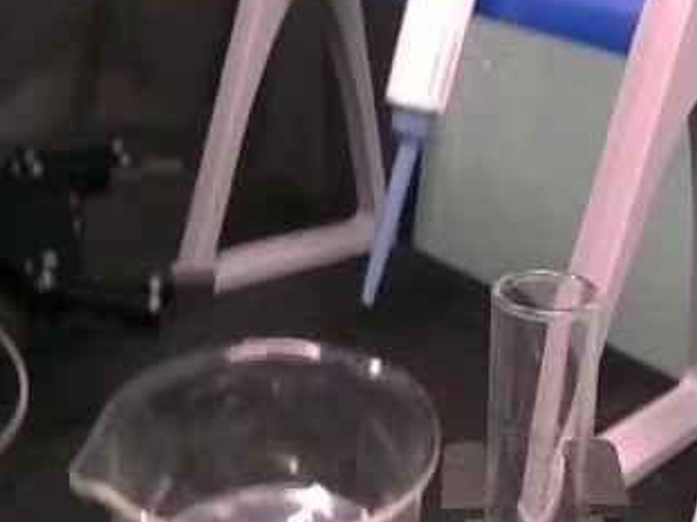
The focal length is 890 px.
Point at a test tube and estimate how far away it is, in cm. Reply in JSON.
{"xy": [545, 314], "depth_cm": 13.4}
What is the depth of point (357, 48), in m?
0.584
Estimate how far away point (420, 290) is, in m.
0.599
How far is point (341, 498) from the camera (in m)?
0.292
